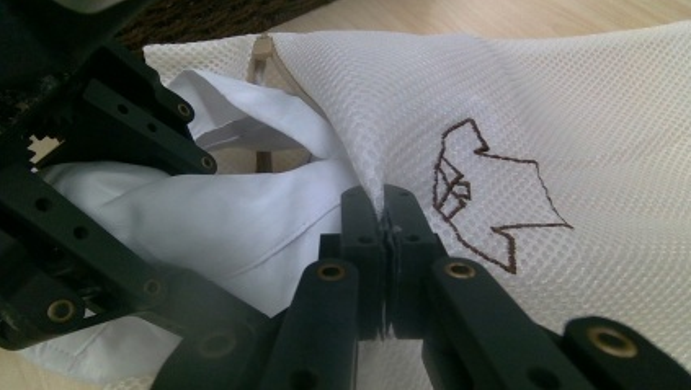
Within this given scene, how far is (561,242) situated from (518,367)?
0.153m

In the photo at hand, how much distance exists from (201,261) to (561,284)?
0.524 ft

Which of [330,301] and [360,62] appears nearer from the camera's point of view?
[330,301]

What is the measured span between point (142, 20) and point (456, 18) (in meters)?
0.231

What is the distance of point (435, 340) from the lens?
0.073m

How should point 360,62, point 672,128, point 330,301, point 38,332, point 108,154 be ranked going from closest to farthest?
point 330,301
point 38,332
point 108,154
point 360,62
point 672,128

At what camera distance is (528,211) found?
18.5 centimetres

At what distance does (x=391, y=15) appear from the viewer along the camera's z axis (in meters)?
0.289

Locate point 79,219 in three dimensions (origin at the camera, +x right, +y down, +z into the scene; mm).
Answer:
(-61, 6, 80)

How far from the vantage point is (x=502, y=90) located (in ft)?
0.693

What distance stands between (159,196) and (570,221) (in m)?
0.195

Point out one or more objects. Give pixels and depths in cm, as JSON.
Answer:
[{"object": "garment", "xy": [219, 219], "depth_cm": 12.3}, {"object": "brown stitched emblem", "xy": [490, 195], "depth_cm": 18.3}]

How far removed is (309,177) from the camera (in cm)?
13.1

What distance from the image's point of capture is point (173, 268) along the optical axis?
98mm

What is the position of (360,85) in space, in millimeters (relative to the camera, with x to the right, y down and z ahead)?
(6, -48, 154)

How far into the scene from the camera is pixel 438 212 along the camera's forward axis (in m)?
0.170

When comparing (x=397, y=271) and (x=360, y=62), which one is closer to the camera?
(x=397, y=271)

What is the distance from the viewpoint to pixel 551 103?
224mm
